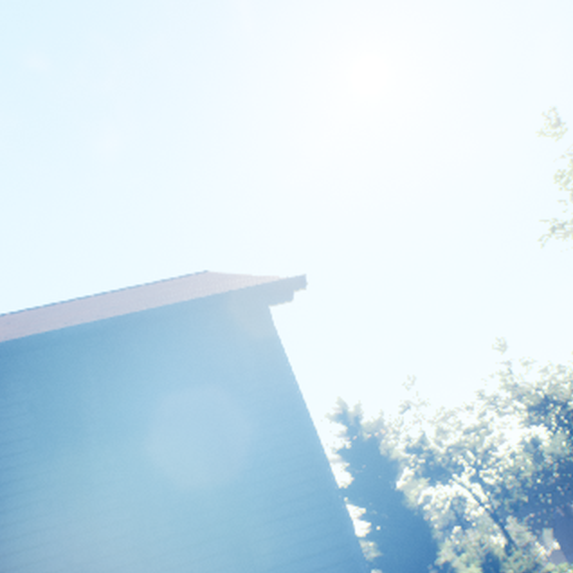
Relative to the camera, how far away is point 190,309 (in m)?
7.67

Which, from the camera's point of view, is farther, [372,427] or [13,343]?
[372,427]

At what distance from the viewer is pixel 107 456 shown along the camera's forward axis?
669 cm

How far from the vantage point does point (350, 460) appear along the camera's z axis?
30143 mm

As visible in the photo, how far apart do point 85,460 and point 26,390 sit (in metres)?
1.28

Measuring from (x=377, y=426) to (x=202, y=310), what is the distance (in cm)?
2443

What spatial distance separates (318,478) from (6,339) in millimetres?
4540

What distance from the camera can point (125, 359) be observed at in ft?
24.7

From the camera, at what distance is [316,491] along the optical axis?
6.80m

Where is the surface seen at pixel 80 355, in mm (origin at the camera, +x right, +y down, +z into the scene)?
(-2787, 972, 7464)

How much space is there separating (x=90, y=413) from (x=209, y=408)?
1.52m

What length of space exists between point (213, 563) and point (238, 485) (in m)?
0.95

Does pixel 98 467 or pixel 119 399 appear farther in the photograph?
pixel 119 399

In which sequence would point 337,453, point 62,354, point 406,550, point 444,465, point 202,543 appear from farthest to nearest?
point 444,465
point 337,453
point 406,550
point 62,354
point 202,543

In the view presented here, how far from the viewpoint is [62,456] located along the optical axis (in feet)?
21.7

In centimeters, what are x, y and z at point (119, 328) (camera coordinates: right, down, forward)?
(-222, 60, 742)

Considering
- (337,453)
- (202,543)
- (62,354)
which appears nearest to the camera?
(202,543)

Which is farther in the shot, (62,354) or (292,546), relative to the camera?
(62,354)

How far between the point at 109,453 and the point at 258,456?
185 centimetres

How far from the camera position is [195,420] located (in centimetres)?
713

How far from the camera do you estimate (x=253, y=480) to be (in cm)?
677

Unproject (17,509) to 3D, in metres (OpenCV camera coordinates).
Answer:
(-3.14, 2.61, 6.18)

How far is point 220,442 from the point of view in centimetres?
700
